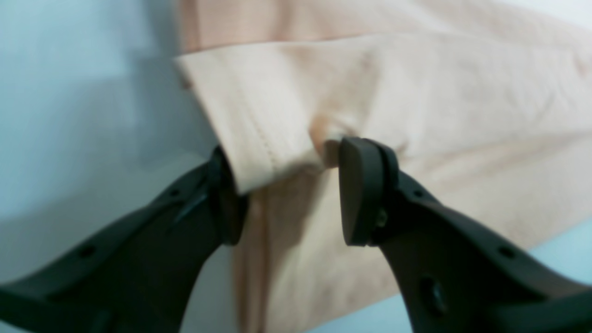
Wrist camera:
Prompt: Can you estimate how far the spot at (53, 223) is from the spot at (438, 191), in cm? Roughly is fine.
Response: 19 cm

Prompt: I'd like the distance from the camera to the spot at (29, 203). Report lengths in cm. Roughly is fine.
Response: 10 cm

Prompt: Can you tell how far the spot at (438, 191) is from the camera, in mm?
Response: 147 mm

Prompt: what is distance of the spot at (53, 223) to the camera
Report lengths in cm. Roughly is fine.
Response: 10 cm

